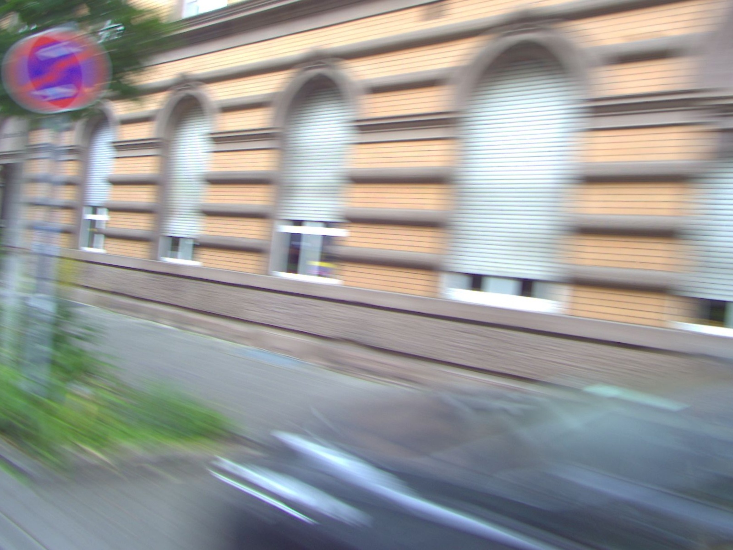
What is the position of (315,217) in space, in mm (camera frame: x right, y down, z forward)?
(-881, -930, 7677)

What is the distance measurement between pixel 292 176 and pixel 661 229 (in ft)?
18.1

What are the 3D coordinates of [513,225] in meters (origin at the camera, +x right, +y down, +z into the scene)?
(1.93, -0.63, 6.12)

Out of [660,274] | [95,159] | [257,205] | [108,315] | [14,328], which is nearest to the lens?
[14,328]

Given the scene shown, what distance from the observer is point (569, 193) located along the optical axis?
5662 mm

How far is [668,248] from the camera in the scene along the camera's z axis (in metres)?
5.03

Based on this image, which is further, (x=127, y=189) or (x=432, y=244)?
(x=127, y=189)

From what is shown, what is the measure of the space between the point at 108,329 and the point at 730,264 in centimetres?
891

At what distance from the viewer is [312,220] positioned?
7.71 meters

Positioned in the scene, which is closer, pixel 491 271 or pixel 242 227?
pixel 491 271

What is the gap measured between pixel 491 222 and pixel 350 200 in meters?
2.12

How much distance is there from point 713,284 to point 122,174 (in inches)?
413

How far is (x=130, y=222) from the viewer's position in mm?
9594

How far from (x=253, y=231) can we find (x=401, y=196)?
282 centimetres

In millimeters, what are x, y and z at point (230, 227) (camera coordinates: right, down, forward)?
(-2489, -837, 8155)

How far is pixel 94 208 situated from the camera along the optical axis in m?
11.4

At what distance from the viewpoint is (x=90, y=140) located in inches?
435

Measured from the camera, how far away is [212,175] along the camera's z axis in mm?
8312

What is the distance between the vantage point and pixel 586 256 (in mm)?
5390

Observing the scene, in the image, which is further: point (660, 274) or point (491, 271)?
point (491, 271)

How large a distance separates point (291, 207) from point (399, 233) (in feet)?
7.75

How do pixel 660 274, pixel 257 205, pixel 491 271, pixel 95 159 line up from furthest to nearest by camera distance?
pixel 95 159 → pixel 257 205 → pixel 491 271 → pixel 660 274

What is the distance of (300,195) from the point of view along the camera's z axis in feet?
25.7
